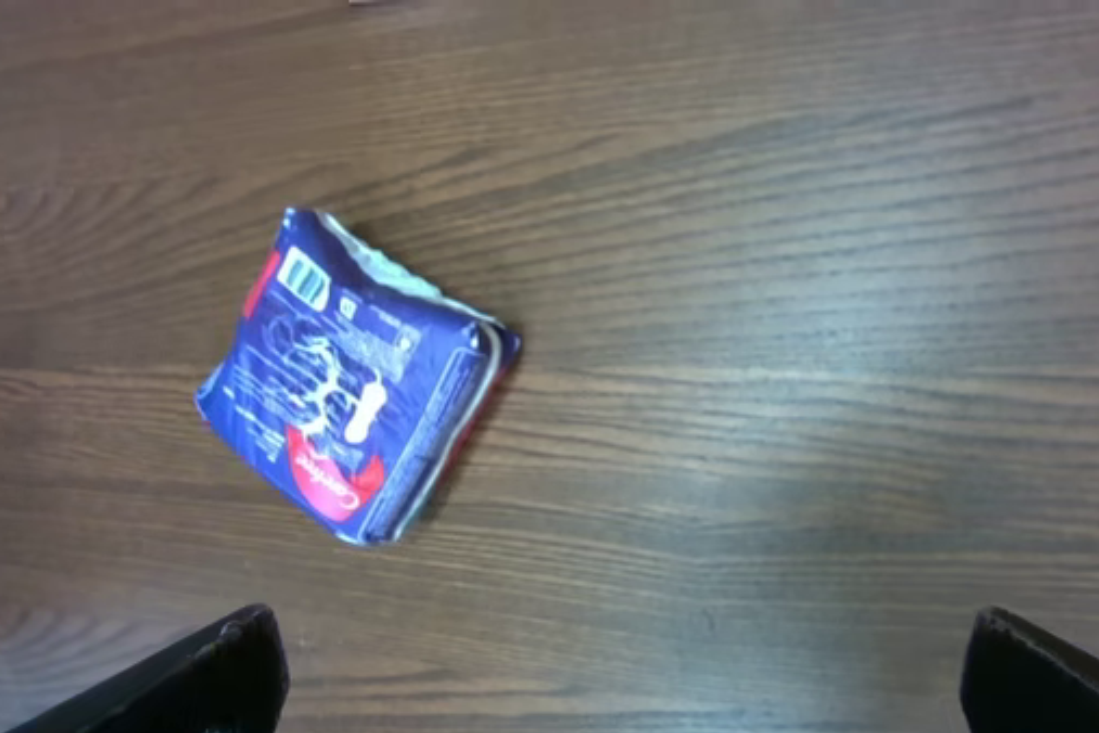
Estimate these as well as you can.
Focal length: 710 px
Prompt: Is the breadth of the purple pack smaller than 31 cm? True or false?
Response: True

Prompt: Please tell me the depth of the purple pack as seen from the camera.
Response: 33.5 cm

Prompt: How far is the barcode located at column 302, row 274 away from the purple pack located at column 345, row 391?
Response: 6.2 cm

